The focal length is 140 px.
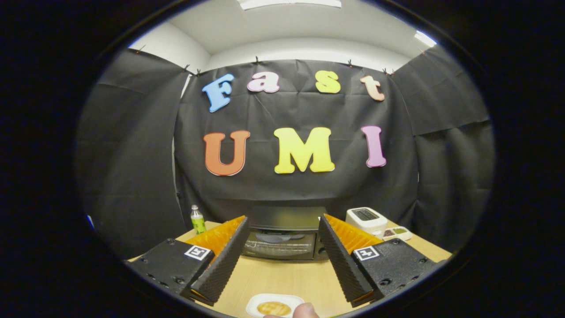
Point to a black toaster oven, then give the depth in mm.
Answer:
(282, 238), 387 mm

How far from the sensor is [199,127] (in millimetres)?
868

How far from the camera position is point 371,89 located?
885 millimetres

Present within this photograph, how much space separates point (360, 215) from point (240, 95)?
1.113 metres

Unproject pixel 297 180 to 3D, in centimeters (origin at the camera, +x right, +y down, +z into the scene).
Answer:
(6.3, 9.9, 80.1)

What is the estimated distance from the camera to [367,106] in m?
0.871

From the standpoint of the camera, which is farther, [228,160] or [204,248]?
[228,160]

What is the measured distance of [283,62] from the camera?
3.095 feet

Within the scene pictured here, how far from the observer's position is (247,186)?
797 millimetres

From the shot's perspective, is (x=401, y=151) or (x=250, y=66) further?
(x=250, y=66)

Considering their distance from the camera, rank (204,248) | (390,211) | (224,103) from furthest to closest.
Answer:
(224,103)
(390,211)
(204,248)

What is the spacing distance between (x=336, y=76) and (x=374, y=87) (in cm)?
35.7

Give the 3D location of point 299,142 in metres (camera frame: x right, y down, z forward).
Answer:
(0.075, -0.151, 0.853)

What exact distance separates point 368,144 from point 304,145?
418mm

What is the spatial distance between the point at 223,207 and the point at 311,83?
1145 millimetres

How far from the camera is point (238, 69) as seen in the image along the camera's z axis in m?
0.945

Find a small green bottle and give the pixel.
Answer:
(197,219)

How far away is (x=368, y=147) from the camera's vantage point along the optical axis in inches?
31.56

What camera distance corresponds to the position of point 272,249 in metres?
0.414

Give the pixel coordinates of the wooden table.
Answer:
[287,276]

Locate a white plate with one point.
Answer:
[254, 305]
